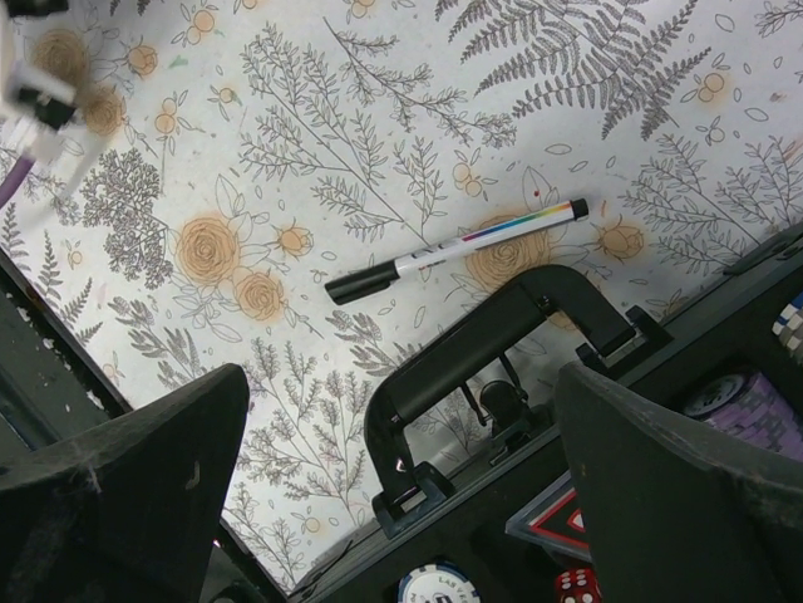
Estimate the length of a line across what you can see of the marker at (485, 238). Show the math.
True size ≈ 13.8 cm
Edges: (330, 295), (585, 202)
Apparent size = √((585 − 330)² + (295 − 202)²) = 271 px
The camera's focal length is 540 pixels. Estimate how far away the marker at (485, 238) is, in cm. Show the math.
Distance = focal length × true size / apparent size = 540 × 13.8 / 271 = 27.5 cm
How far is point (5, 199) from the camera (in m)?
0.314
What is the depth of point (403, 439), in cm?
28.0
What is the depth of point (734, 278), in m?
0.238
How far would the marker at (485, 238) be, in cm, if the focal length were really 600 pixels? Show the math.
Distance = focal length × true size / apparent size = 600 × 13.8 / 271 = 30.6 cm
